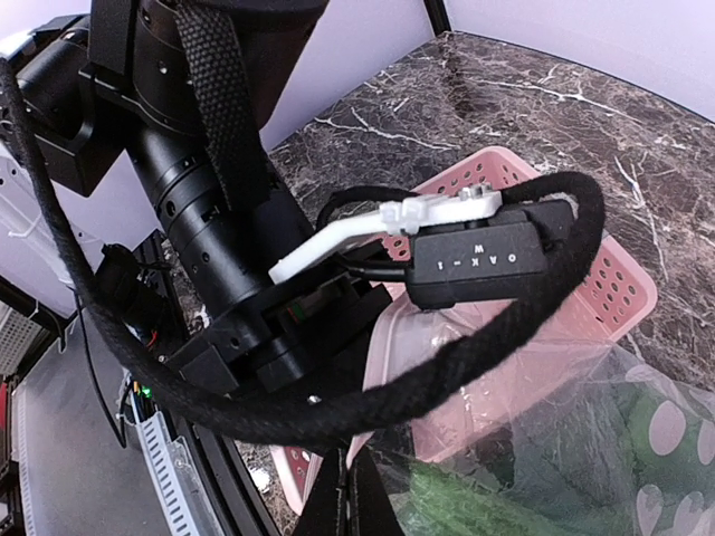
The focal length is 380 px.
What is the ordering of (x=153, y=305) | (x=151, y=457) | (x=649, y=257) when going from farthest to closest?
(x=153, y=305) > (x=151, y=457) > (x=649, y=257)

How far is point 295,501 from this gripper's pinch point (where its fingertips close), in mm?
172

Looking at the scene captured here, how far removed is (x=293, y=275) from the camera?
0.120 metres

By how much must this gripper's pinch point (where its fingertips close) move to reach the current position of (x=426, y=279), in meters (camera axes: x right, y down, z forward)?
(0.022, -0.049, 0.013)

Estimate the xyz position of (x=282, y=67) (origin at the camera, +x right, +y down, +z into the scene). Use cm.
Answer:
(-1.9, -5.8, 10.0)

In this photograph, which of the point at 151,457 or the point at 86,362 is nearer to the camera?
the point at 151,457

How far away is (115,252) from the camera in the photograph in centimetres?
40.3

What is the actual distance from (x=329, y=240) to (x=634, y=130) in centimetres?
48.1

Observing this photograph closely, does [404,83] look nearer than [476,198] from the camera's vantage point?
No

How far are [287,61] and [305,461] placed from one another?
0.265 m

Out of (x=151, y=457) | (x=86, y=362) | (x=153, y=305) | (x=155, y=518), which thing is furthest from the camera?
(x=86, y=362)

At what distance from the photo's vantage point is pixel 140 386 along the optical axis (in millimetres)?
452

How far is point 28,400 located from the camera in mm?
559

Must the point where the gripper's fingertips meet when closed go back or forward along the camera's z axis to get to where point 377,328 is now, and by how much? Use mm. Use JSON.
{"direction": "forward", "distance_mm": 39}

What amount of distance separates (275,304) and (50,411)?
0.692 meters

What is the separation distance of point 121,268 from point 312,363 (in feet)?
1.330

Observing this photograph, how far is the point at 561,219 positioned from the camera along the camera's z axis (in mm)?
89

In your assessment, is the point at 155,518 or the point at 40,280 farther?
the point at 40,280

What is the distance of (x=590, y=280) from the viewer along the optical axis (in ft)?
0.901

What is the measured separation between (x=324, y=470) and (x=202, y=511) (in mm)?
348

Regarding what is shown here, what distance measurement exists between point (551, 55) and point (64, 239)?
72.1 cm

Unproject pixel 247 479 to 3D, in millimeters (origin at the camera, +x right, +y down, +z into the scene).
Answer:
(-98, 208, 331)

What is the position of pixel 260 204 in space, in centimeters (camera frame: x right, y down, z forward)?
(-2.9, -2.1, 12.4)

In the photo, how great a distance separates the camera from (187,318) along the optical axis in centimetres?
48.8

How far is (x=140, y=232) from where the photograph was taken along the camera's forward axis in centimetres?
64.7

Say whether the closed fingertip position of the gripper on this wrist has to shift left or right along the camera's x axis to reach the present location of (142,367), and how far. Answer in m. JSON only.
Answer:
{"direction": "left", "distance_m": 0.040}

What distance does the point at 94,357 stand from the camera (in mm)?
530
